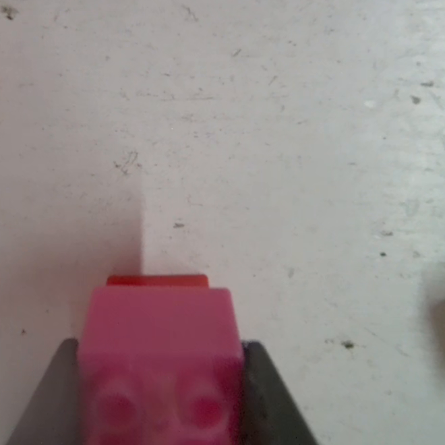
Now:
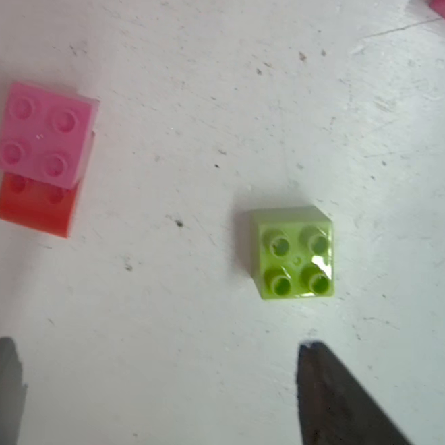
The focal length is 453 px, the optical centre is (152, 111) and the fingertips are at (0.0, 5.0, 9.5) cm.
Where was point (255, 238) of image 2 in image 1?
out of view
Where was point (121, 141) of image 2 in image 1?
[231, 265]
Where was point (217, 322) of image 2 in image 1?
out of view
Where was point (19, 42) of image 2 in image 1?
[42, 186]
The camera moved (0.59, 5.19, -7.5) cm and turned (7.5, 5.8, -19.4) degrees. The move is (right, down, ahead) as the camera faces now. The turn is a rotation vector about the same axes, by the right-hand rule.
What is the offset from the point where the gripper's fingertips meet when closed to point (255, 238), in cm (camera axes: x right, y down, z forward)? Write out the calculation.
Match in image 1: out of view, so can't triangulate
Estimated depth ≈ 19.8 cm
Right of the camera ≈ 4.5 cm
Down from the camera ≈ 5.2 cm
Offset = (right, down, depth) − fingertips = (4.5, 5.2, 19.8) − (0.0, 5.0, 9.5) = (4.5, 0.2, 10.3) cm
Between the fingers? no
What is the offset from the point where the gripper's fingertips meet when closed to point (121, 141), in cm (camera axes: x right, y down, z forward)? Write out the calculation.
Match in image 1: (231, 265)
Lens distortion: small
With the camera's turn undone = (231, 265) rotated by (-7.5, -5.8, 19.4) degrees = (120, 343)
Parallax in y = 343 − 141 = 202 px
Pixels from centre = 343 − 111 = 232 px
Depth = (focal length × move down − pixels from centre × move ahead) / parallax = (453 × 5.19 − 232 × (-7.5)) / 202 = (2351.07 − (-1740)) / 202 = 4091.07 / 202 = 20.3 cm
Right of the camera = (x − centre x) × depth / focal length = (121 − 152) × 20.3 / 453 = -1.4 cm
Down from the camera = (y − centre y) × depth / focal length = (141 − 111) × 20.3 / 453 = 1.3 cm
Offset = (right, down, depth) − fingertips = (-1.4, 1.3, 20.3) − (0.0, 5.0, 9.5) = (-1.4, -3.7, 10.8) cm
Between the fingers? no
